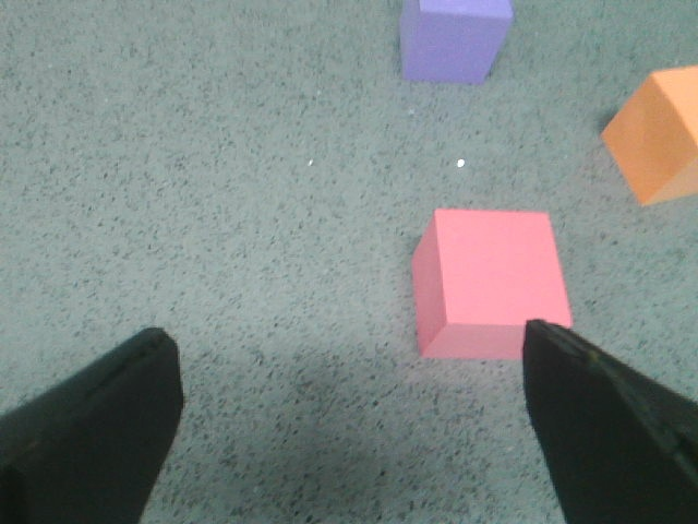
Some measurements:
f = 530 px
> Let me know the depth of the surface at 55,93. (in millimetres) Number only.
353
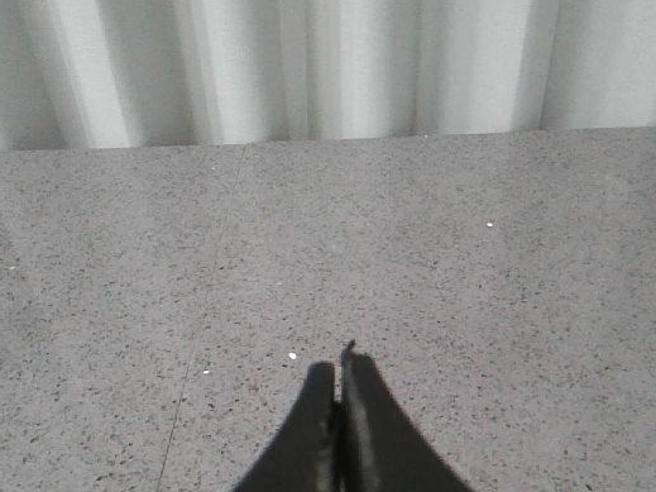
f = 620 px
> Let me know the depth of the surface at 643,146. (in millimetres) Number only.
606
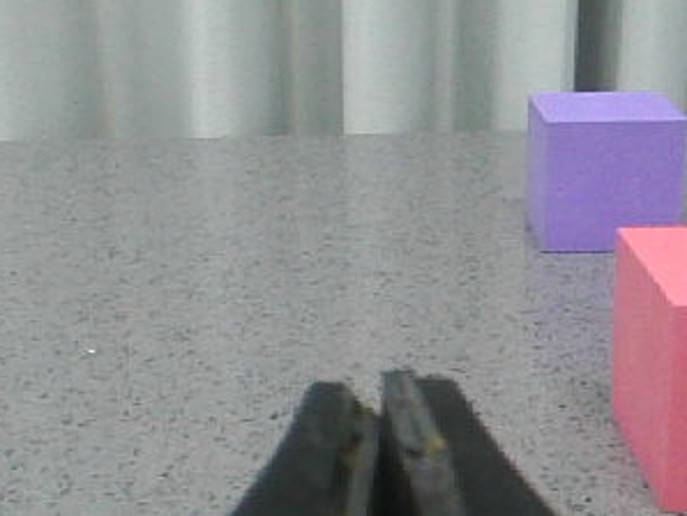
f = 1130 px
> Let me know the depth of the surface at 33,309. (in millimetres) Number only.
449
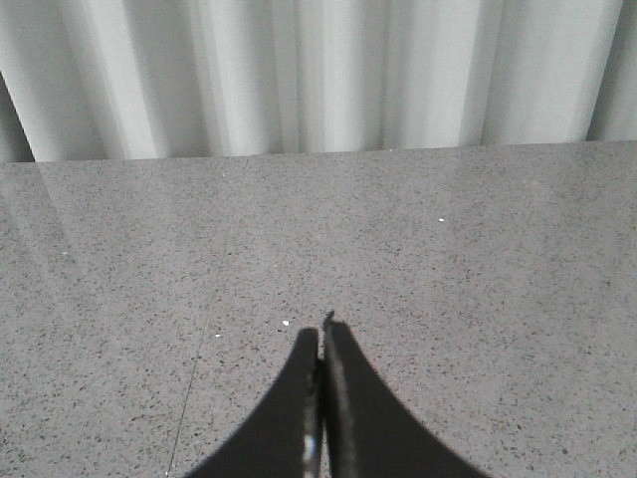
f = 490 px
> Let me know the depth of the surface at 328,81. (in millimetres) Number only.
610
